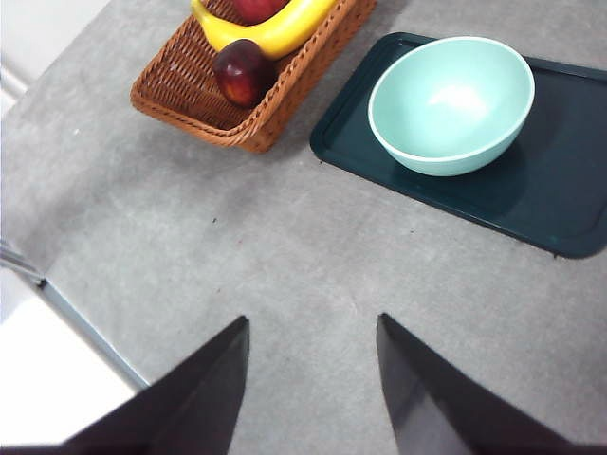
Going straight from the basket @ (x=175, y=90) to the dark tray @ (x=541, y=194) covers 399 mm.
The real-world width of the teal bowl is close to 120 mm.
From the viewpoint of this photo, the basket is 501 mm away.
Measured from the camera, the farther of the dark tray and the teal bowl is the teal bowl.
